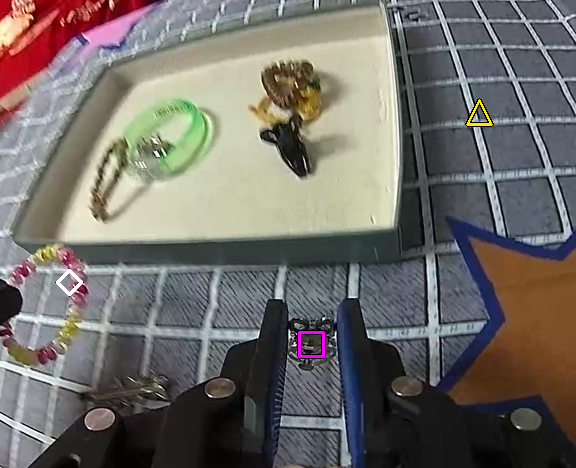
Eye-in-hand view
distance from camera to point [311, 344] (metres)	0.13
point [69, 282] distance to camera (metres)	0.26
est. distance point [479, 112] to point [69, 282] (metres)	0.31
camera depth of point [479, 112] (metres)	0.23
